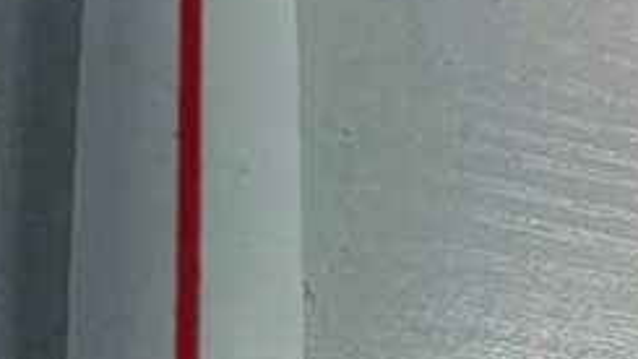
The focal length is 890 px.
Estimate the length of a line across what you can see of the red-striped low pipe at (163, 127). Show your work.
Real size ≈ 2.7 cm
Edges: (79, 127), (298, 127)
Apparent size = 298 - 79 = 219 px
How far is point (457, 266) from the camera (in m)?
0.107
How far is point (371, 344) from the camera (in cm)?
10.4
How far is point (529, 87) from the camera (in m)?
0.115
